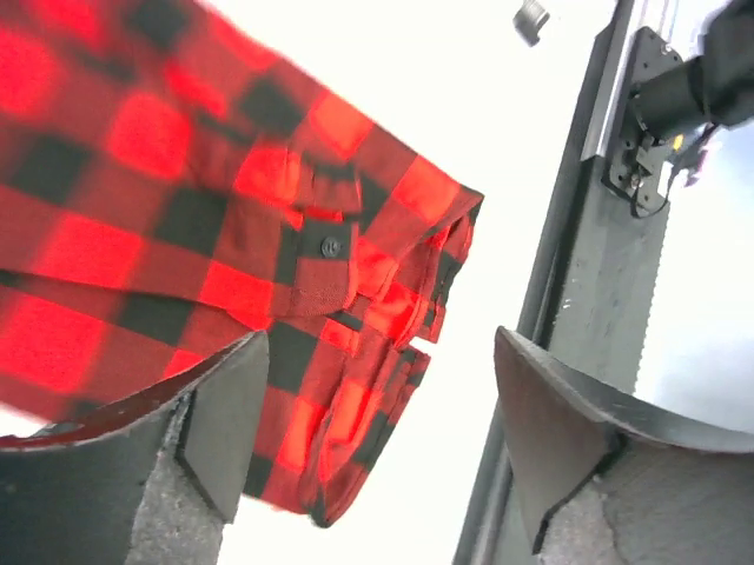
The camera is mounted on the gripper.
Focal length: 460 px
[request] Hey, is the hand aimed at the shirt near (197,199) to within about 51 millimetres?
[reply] No
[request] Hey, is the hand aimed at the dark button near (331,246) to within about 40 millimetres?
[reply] No
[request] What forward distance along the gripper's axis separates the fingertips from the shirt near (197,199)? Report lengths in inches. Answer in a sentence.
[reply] Looking down the gripper's axis, the fingertips are behind the shirt near (197,199) by 5.5 inches.
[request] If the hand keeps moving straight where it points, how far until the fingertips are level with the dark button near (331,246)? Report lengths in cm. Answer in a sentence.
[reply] The dark button near (331,246) lies ahead of the gripper tips, along the gripper axis, by 13.6 centimetres.
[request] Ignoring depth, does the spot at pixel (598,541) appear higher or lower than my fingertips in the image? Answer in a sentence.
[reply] In the image, the spot at pixel (598,541) appears lower than the fingertips.
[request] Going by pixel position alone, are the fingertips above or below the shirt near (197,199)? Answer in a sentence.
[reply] In the camera image, the fingertips are below the shirt near (197,199).
